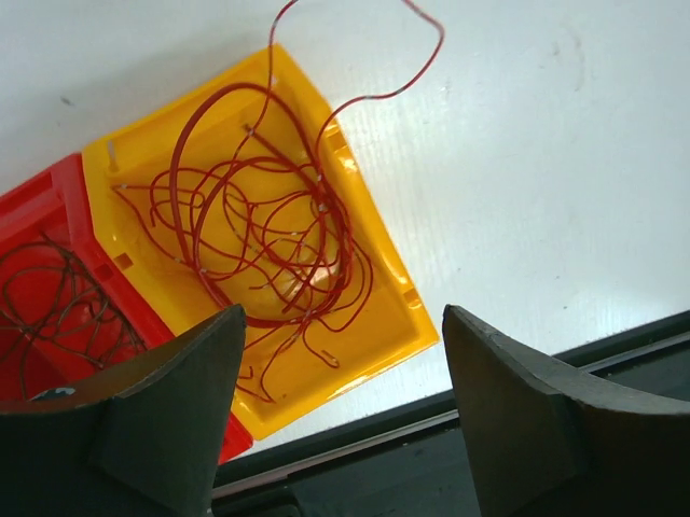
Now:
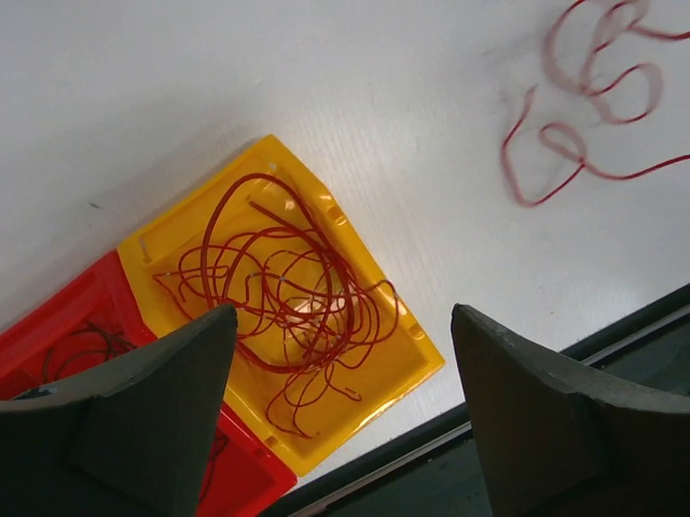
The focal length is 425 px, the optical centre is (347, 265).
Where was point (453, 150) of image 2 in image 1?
[487, 103]
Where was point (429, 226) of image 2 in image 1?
[446, 188]
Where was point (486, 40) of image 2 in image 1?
out of view
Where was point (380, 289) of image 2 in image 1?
[379, 246]
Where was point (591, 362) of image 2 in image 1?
[597, 367]
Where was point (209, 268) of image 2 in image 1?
[188, 193]
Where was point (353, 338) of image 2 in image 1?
[341, 298]
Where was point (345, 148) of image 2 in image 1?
[364, 79]
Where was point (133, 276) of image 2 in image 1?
[92, 183]
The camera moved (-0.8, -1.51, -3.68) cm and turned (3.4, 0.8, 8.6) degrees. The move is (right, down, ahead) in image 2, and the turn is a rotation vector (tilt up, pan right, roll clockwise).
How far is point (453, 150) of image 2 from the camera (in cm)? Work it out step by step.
Same point in image 1: (487, 103)
Lens distortion: small
Without the rotation = (487, 103) rotated by (-3.4, -0.8, -8.6) degrees = (454, 114)
Parallax in y = 114 - 150 = -36 px
Pixels from centre = 114 - 265 = -151 px
Depth = (focal length * move down - pixels from centre * move ahead) / parallax = (425 * (-1.51) - (-151) * (-3.68)) / (-36) = (-641.75 - 555.68) / (-36) = -1197.43 / (-36) = 33.3 cm
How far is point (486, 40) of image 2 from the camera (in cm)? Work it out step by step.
Same point in image 1: out of view, so can't triangulate
Depth ≈ 31.0 cm
